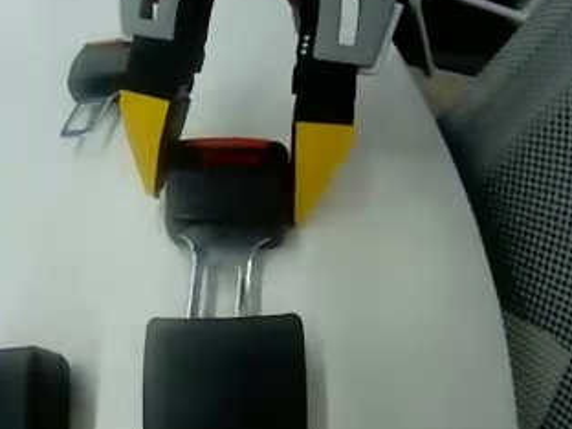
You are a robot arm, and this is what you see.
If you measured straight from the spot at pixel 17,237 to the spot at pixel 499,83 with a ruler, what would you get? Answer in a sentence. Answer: The Euclidean distance from the spot at pixel 17,237 to the spot at pixel 499,83 measures 27.1 cm.
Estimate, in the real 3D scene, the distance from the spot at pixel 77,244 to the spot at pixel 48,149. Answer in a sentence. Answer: Between the spot at pixel 77,244 and the spot at pixel 48,149, the distance is 7.7 cm.
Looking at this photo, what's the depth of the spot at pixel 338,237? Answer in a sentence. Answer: By my estimate, the spot at pixel 338,237 is 17.4 cm from the camera.
